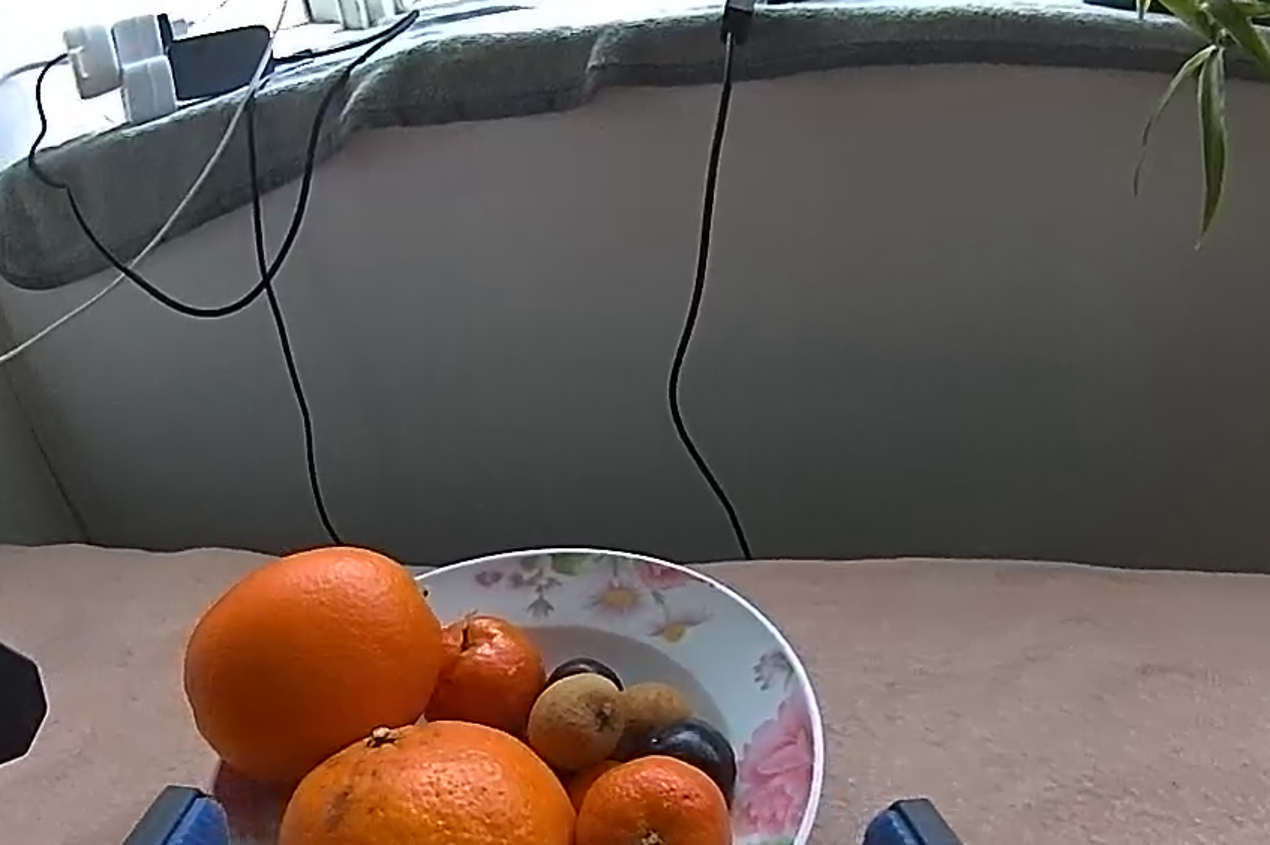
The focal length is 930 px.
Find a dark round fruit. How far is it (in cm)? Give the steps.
Position in the image: (694, 745)
Opposite edges: (638, 732), (735, 768)
Size in the image = √((735 − 638)² + (768 − 732)²) = 103 px
Actual size ≈ 2.8 cm
Depth = focal length × actual size ÷ size in the image = 930 × 2.8 ÷ 103 = 25.3 cm
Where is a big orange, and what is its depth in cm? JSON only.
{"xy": [327, 649], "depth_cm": 23.9}
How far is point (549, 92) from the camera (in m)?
0.388
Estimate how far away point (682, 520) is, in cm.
50.8
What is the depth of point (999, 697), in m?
0.268
